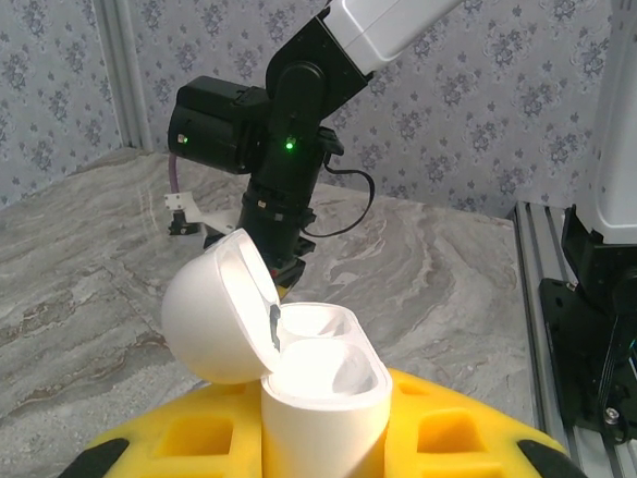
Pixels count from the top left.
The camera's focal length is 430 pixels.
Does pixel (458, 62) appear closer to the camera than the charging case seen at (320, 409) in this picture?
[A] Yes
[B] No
B
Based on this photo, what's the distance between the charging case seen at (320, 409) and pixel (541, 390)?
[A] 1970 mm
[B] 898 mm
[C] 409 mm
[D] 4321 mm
C
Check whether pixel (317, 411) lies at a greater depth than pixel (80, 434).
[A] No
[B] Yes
A
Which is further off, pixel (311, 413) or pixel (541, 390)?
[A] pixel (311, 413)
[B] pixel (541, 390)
B
